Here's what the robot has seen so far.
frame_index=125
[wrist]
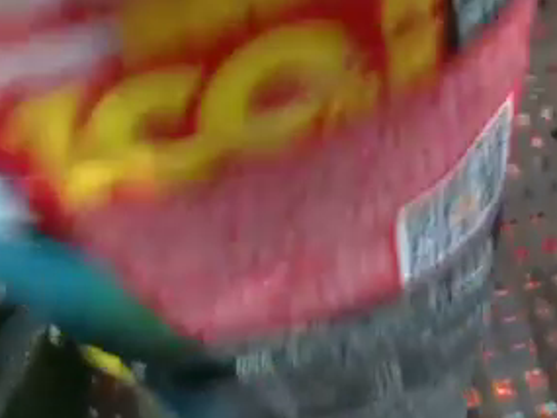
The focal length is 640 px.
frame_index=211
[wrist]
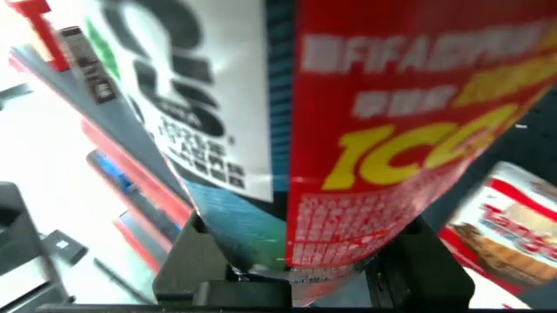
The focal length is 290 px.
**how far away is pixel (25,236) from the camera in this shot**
approximately 409 millimeters

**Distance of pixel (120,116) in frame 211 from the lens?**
approximately 482 millimeters

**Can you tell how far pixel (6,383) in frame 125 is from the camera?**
approximately 76 millimeters

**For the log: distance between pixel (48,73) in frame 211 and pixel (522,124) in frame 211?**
approximately 778 millimeters

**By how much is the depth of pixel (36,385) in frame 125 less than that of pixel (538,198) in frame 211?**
131 millimeters

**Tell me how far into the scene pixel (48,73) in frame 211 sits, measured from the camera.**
approximately 568 millimeters

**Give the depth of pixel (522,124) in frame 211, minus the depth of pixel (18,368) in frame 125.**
200 millimeters

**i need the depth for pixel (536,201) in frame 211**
approximately 211 millimeters

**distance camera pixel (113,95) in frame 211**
approximately 487 millimeters

